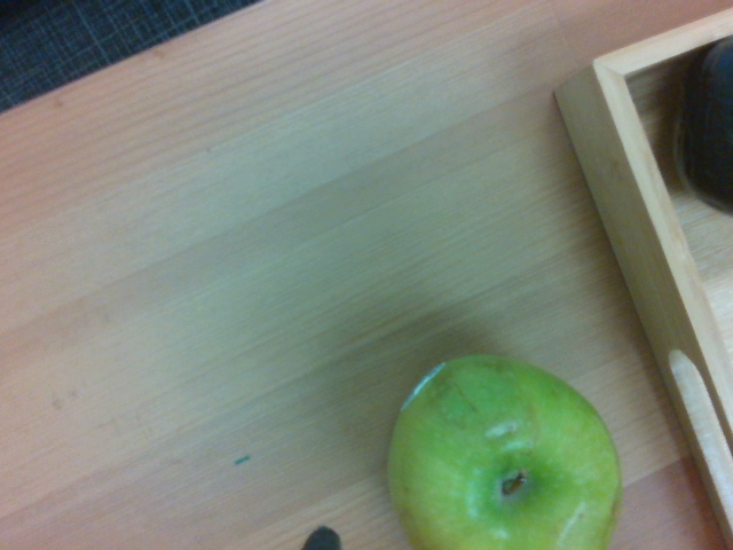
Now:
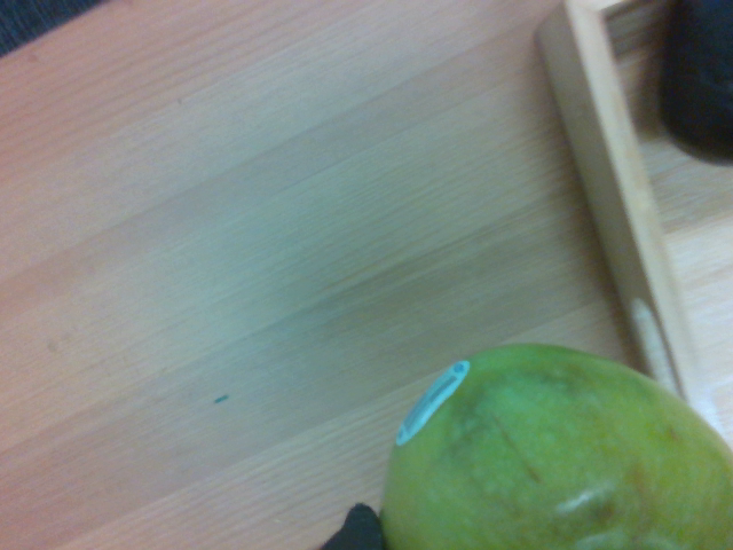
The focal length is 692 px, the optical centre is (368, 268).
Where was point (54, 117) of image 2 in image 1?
[77, 163]
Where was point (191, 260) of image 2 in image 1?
[214, 310]
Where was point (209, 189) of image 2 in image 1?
[234, 238]
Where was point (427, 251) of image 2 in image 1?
[454, 301]
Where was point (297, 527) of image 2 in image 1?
out of view
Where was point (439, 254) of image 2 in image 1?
[465, 304]
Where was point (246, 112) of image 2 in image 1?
[276, 162]
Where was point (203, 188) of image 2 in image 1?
[228, 237]
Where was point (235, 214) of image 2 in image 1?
[260, 263]
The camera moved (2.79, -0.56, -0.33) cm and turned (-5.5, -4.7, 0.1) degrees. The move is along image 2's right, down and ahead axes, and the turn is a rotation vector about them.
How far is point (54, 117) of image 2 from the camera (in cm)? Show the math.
Same point in image 1: (77, 163)
Lens distortion: small
Without the rotation = (77, 163) rotated by (5.5, 4.7, -0.1) degrees = (137, 99)
Shift in x = 137 - 54 = 83 px
Pixels from centre = 137 - 368 = -231 px
Depth = (focal length * move right - pixels from centre * move ahead) / shift = (692 * 2.79 - (-231) * (-0.33)) / 83 = (1930.68 - 76.23) / 83 = 1854.45 / 83 = 22.3 cm
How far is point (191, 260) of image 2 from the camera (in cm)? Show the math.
Same point in image 1: (214, 310)
Lens distortion: small
Without the rotation = (214, 310) rotated by (5.5, 4.7, -0.1) degrees = (273, 244)
Shift in x = 273 - 191 = 82 px
Pixels from centre = 273 - 368 = -95 px
Depth = (focal length * move right - pixels from centre * move ahead) / shift = (692 * 2.79 - (-95) * (-0.33)) / 82 = (1930.68 - 31.35) / 82 = 1899.33 / 82 = 23.2 cm
